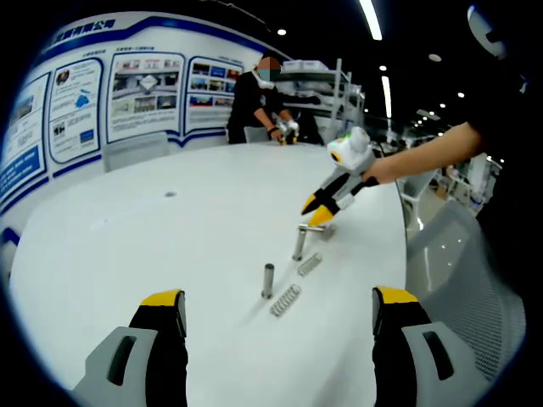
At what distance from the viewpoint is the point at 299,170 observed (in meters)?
0.796

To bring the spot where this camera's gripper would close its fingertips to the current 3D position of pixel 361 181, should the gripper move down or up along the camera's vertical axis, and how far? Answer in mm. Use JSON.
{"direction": "up", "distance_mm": 107}

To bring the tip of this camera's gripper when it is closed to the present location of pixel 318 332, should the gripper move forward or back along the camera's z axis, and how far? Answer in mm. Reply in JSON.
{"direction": "forward", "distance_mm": 61}

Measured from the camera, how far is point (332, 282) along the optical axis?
0.252 meters

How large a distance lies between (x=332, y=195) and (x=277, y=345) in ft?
0.955

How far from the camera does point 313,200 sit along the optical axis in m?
0.363

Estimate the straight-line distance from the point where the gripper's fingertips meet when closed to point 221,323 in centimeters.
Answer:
12.2

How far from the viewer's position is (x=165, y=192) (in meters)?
0.464

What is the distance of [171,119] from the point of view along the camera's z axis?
1720 mm

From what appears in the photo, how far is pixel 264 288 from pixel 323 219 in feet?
0.578

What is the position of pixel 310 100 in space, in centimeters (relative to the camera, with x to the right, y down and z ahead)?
(46.8, -148.1, 213.8)

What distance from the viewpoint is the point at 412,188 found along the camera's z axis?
1004 mm

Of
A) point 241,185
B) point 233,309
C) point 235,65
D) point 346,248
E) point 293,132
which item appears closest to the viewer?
point 233,309

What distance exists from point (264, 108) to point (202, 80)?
1.229 m

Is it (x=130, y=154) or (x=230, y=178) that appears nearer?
(x=230, y=178)

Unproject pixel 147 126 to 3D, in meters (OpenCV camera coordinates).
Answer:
(-1.455, -0.916, 1.496)

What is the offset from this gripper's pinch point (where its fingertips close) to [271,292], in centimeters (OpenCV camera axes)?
(-1.0, 5.1, 10.2)

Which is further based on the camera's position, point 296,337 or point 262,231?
point 262,231

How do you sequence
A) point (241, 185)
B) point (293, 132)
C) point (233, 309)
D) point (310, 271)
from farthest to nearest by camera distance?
point (293, 132)
point (241, 185)
point (310, 271)
point (233, 309)

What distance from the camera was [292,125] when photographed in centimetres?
142.8

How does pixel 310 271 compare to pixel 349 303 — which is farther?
pixel 310 271

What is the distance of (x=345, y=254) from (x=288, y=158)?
76.9 cm

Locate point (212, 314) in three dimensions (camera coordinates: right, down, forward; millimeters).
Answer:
(-79, 132, 186)

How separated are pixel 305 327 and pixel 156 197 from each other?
0.488 m

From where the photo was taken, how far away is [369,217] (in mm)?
453

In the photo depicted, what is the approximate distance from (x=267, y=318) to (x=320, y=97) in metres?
2.674

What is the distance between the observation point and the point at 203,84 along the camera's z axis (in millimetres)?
1826
